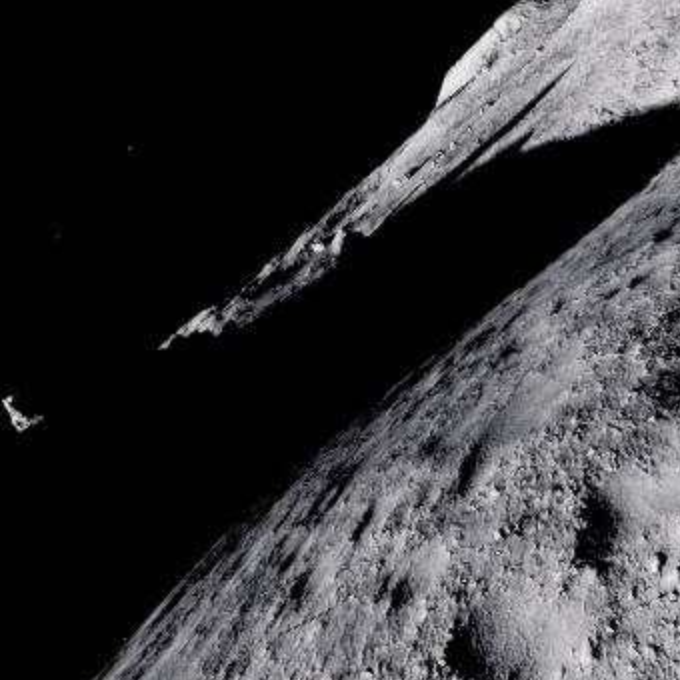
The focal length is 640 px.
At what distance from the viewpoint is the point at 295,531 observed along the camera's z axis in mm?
10120

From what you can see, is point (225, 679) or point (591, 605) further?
point (225, 679)

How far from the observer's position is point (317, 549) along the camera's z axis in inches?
331

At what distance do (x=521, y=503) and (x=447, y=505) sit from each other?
1.24m

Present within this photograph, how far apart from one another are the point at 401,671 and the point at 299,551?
4.83 meters

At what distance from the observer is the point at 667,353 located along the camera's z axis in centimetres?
467

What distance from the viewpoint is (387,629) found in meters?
5.02

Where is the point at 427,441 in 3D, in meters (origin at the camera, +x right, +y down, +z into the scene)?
(1.17, 1.23, 8.28)

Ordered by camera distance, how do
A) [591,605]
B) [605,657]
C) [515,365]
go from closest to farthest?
[605,657], [591,605], [515,365]

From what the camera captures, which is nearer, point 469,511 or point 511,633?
point 511,633

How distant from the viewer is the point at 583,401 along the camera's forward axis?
5169 millimetres

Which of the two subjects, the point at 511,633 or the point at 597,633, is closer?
the point at 597,633

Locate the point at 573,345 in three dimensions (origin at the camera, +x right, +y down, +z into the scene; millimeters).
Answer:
(2578, 40, 6771)

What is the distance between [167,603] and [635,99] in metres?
38.5

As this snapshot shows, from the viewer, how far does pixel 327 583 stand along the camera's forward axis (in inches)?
277

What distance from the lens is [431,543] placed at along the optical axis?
18.1 ft

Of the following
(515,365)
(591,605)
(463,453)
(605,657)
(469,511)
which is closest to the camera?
(605,657)

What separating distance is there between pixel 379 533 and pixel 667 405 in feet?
11.9

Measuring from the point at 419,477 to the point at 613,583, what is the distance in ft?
12.8

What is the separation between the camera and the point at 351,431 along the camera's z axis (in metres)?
15.1

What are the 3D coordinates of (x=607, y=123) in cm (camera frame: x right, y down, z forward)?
(1782, -1442, 3893)

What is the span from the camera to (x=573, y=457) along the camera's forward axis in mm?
4564

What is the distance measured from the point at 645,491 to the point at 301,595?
4774mm
